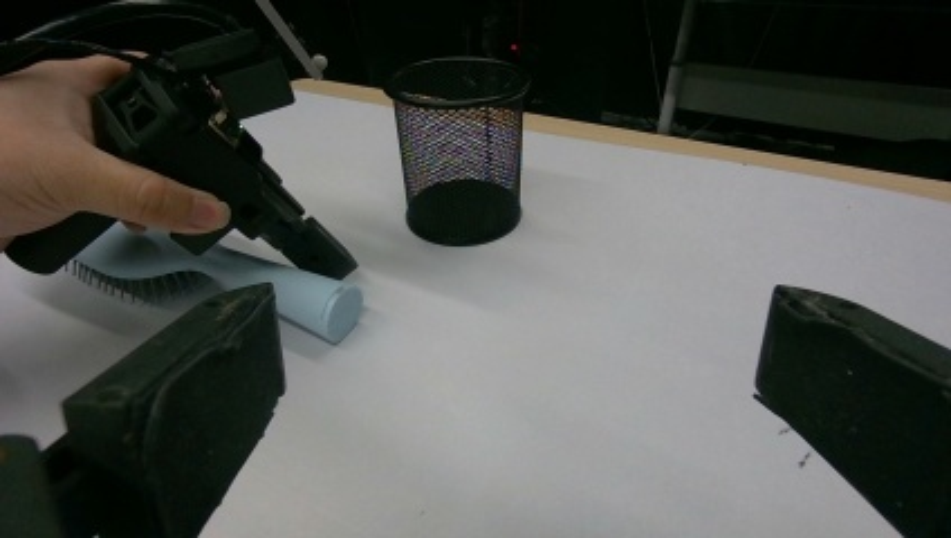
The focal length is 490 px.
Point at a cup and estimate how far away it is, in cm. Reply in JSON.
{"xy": [467, 104], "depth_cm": 26.4}
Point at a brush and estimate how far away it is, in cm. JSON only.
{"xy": [137, 265], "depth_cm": 26.5}
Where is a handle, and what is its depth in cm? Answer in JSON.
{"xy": [41, 252], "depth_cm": 21.6}
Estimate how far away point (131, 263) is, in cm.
26.6
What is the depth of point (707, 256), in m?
0.31
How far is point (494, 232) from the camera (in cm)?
32.5
